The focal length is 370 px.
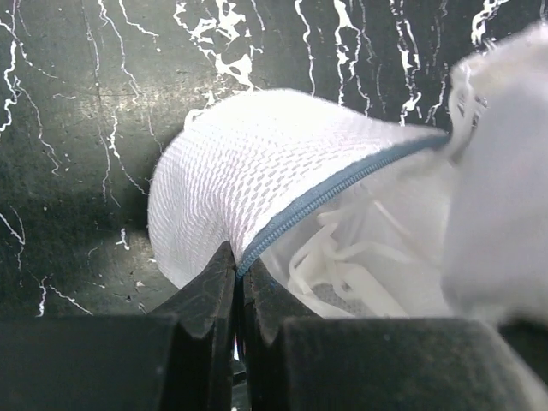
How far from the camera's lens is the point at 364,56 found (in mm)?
316

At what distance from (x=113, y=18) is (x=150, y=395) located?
0.264m

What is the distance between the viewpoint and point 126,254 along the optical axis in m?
0.255

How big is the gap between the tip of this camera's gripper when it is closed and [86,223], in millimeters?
146

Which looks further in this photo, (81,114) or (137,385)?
(81,114)

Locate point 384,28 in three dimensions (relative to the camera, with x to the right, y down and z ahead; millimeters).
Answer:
(92, -149, 320)

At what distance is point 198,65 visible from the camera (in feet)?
0.853

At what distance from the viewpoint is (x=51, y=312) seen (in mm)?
239

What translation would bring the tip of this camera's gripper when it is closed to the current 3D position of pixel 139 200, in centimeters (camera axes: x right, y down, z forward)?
(-8.0, -2.3, 10.6)

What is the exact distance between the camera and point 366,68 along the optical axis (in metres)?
0.318

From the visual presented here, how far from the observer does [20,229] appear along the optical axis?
225 mm

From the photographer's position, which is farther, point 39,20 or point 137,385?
point 39,20

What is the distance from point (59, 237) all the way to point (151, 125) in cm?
9.8

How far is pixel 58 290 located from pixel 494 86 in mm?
262

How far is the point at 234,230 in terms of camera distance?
12.5cm

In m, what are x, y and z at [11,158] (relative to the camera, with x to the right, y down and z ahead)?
(-0.165, -0.029, 0.219)

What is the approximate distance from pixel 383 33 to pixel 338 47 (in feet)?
0.151

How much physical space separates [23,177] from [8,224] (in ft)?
0.105

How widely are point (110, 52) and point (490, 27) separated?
13.73 inches

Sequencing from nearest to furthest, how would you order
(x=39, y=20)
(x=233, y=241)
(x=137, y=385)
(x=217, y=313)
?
(x=137, y=385), (x=217, y=313), (x=233, y=241), (x=39, y=20)

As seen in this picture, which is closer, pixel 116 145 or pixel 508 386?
pixel 508 386

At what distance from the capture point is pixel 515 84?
0.095 m

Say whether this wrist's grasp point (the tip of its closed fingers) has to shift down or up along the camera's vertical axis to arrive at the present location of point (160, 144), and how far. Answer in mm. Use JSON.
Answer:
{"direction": "up", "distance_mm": 62}

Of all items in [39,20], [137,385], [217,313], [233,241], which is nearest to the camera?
[137,385]

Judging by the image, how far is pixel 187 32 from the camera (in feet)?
0.835

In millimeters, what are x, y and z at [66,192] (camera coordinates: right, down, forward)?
(-138, -9, 234)

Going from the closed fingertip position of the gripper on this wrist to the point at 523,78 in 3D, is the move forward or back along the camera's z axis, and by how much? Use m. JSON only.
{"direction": "back", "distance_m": 0.055}
